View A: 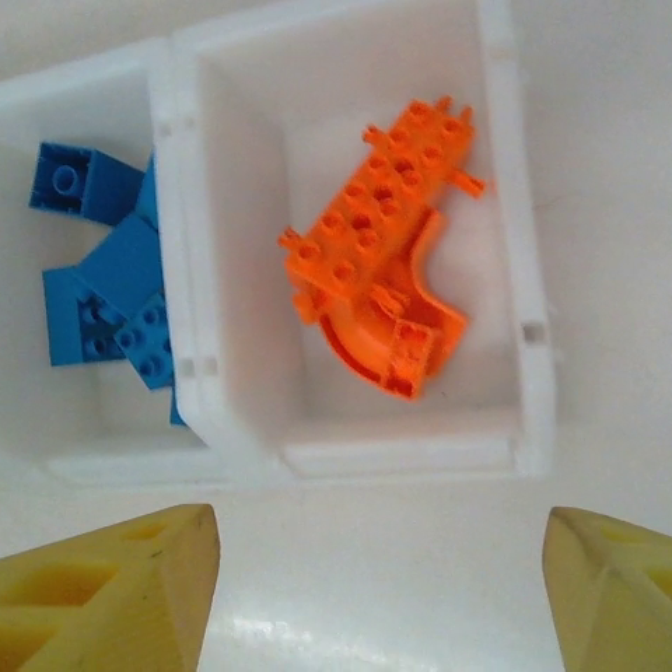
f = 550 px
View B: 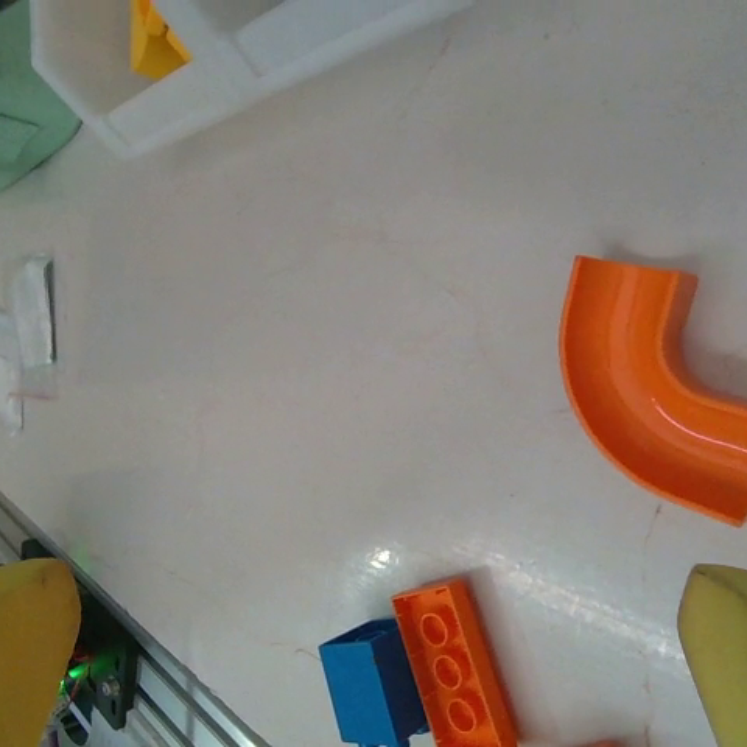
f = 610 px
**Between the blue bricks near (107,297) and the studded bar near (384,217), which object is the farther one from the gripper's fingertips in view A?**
The blue bricks.

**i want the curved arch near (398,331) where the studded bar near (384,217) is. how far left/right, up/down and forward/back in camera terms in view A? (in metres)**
Left 0.006 meters, then up 0.044 meters, then back 0.014 meters.

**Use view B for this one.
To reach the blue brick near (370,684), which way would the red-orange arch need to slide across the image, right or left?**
Left.

